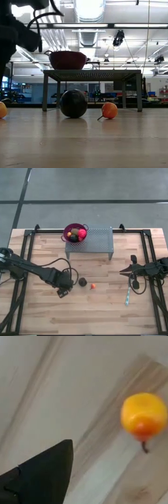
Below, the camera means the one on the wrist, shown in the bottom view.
(1) How far should the jaws open to grab the orange fruit located at x=144, y=416?
Solution: 3.0 centimeters
(2) Along the viewing direction, how far away is the orange fruit located at x=144, y=416?
Solution: 12.6 centimeters
